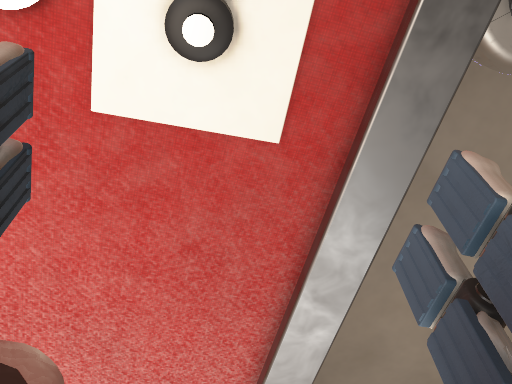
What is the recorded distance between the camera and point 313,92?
0.554 metres

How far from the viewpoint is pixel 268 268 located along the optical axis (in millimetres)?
687

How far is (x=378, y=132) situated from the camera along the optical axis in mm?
548

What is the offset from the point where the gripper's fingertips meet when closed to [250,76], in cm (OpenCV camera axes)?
(-0.1, -12.1, 39.0)

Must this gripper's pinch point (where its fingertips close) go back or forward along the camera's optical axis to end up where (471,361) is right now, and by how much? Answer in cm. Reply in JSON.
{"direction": "back", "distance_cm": 2.9}

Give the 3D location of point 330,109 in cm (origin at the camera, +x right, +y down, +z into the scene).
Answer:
(8.6, -9.5, 56.5)

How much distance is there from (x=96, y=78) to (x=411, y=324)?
5.308 feet

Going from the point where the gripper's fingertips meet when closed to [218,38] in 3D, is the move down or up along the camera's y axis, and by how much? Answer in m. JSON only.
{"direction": "up", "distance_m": 0.150}

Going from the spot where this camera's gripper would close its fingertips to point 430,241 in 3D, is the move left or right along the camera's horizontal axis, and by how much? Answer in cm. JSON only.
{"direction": "right", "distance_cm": 6.0}

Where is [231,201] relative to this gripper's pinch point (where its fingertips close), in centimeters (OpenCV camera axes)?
(-2.6, 1.8, 47.9)

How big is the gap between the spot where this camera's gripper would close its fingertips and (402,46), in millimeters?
409

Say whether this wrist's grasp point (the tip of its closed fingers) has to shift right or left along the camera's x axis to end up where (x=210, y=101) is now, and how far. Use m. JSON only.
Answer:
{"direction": "left", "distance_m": 0.046}

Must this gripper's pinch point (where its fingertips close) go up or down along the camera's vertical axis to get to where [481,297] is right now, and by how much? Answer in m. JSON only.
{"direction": "down", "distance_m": 0.034}

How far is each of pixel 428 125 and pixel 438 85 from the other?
0.046m

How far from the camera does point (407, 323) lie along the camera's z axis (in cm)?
182.3

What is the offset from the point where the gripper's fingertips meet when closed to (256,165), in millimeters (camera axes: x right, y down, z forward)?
(6, -27, 452)

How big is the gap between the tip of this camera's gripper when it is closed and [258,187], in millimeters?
469

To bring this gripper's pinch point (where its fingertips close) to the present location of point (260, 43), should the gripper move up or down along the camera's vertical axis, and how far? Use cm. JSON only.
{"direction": "up", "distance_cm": 15.2}

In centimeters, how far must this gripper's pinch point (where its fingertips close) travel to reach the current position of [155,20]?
40.8

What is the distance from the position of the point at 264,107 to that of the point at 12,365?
521 millimetres
